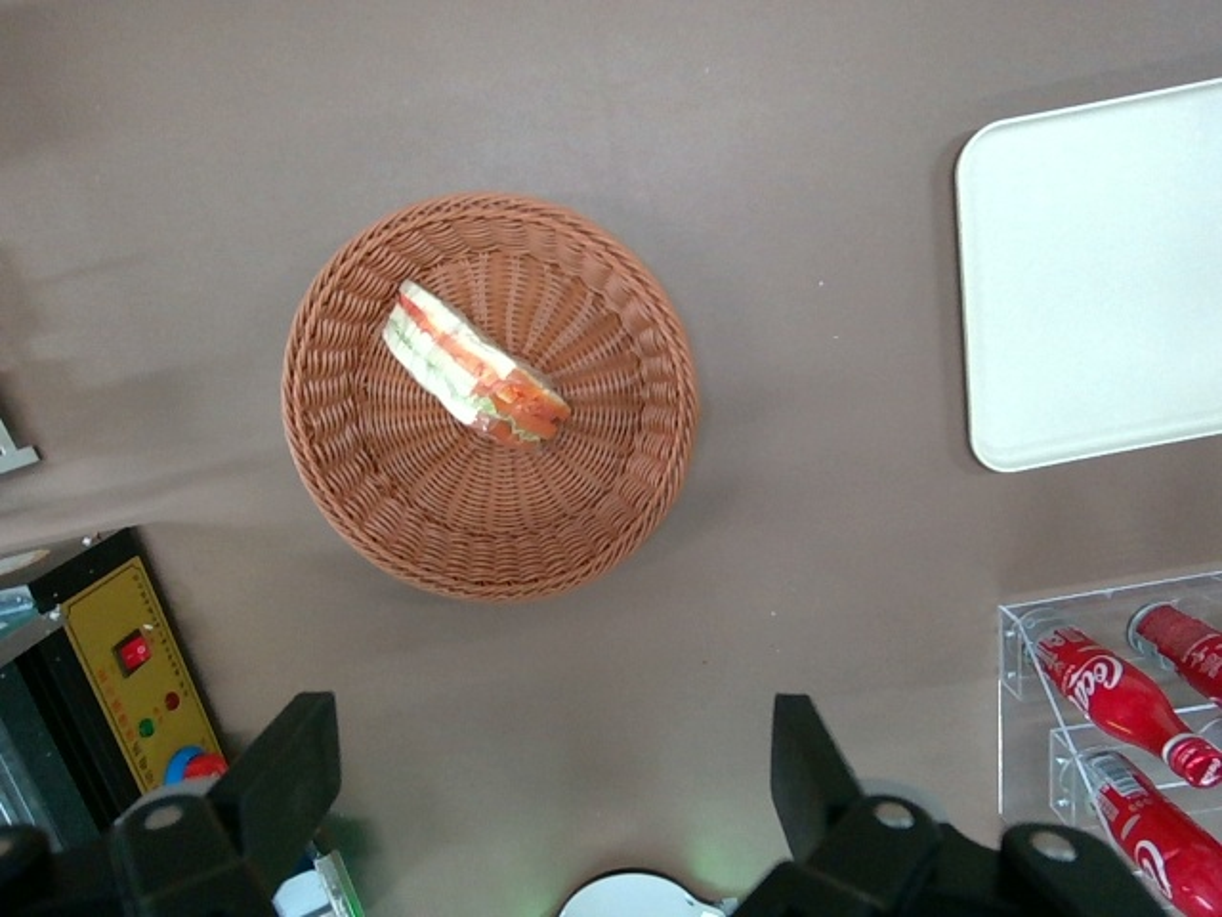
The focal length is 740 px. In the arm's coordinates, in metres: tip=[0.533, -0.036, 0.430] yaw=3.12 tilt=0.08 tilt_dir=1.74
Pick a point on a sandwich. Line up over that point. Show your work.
Sandwich: at (474, 365)
Spot straight below the gripper: (588, 405)
Gap right in the picture ≈ -0.068 m
Gap up in the picture ≈ 0.042 m
Picture right, in the arm's axes = (cos(yaw), sin(yaw)) = (cos(3.12), sin(3.12)) = (-1.000, 0.022)
Picture up, in the arm's axes = (-sin(yaw), cos(yaw)) = (-0.022, -1.000)
Move = gap right × picture right + gap up × picture up = -0.068 × (-1.000, 0.022) + 0.042 × (-0.022, -1.000) = (0.067, -0.043) m
Target = tip + move = (0.533, -0.036) + (0.067, -0.043) = (0.600, -0.079) m
Distance to move = √(0.067² + (-0.043)²) = 0.080 m
Lined up already (within 0.02 m)? 0.080 ≥ 0.02, so no
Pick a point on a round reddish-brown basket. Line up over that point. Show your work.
Round reddish-brown basket: at (365, 478)
Spot straight below the gripper: (588, 405)
Gap right in the picture ≈ -0.172 m
Gap up in the picture ≈ -0.054 m
Picture right, in the arm's axes = (cos(yaw), sin(yaw)) = (cos(3.12), sin(3.12)) = (-1.000, 0.022)
Picture up, in the arm's axes = (-sin(yaw), cos(yaw)) = (-0.022, -1.000)
Move = gap right × picture right + gap up × picture up = -0.172 × (-1.000, 0.022) + (-0.054) × (-0.022, -1.000) = (0.173, 0.050) m
Target = tip + move = (0.533, -0.036) + (0.173, 0.050) = (0.706, 0.014) m
Distance to move = √(0.173² + 0.050²) = 0.180 m
Lined up already (within 0.02 m)? 0.180 ≥ 0.02, so no
